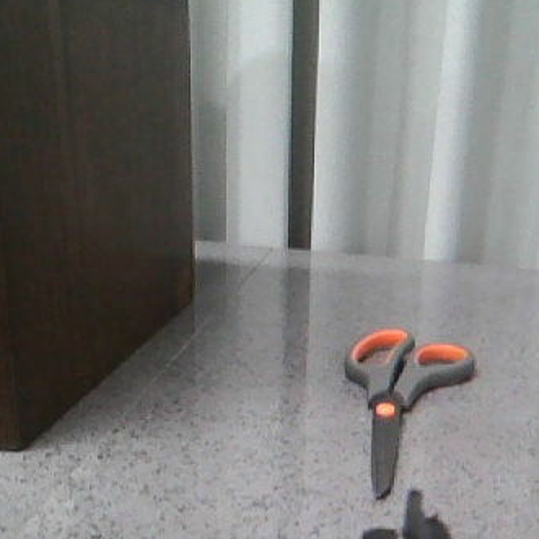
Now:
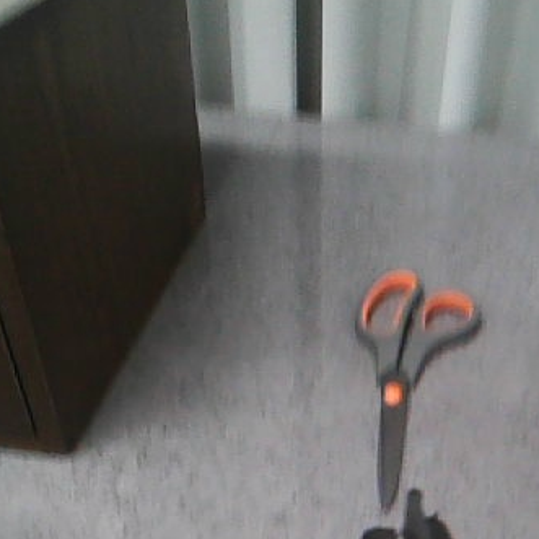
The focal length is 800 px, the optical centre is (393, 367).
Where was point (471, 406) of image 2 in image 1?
[471, 427]
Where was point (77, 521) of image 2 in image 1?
[20, 499]
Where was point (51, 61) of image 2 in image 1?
[57, 23]
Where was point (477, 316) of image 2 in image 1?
[473, 361]
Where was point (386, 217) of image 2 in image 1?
[375, 305]
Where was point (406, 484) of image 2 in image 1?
[402, 481]
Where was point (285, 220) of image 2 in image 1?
[273, 304]
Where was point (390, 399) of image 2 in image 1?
[382, 413]
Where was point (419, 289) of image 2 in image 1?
[410, 340]
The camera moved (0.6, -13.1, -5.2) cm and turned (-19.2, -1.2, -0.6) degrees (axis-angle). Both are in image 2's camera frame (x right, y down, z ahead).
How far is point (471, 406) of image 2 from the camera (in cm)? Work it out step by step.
In image 1: (471, 427)
Lens distortion: small
Without the rotation = (471, 427) rotated by (19.2, 1.2, 0.6) degrees = (492, 155)
Shift in y = 155 - 406 = -251 px
Pixels from centre = 155 - 367 = -212 px
Depth = (focal length * move down - pixels from centre * move ahead) / shift = (800 * (-13.1) - (-212) * (-5.2)) / (-251) = (-10480 - 1102.4) / (-251) = -11582.4 / (-251) = 46.1 cm
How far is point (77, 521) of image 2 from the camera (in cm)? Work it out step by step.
In image 1: (20, 499)
Lens distortion: small
Without the rotation = (20, 499) rotated by (19.2, 1.2, 0.6) degrees = (40, 225)
Shift in y = 225 - 521 = -296 px
Pixels from centre = 225 - 367 = -142 px
Depth = (focal length * move down - pixels from centre * move ahead) / shift = (800 * (-13.1) - (-142) * (-5.2)) / (-296) = (-10480 - 738.4) / (-296) = -11218.4 / (-296) = 37.9 cm
